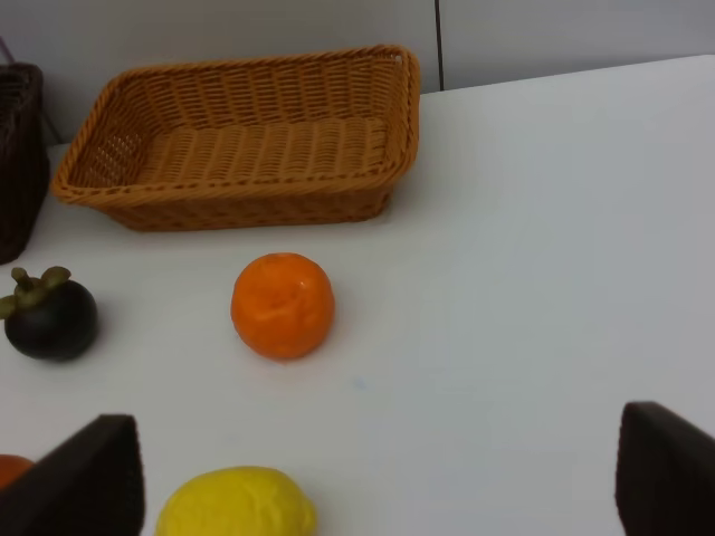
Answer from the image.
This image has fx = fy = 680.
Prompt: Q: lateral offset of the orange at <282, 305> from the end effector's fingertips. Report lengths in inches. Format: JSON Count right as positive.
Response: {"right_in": -1.7}

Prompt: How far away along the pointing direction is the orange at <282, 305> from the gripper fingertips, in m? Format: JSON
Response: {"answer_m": 0.303}

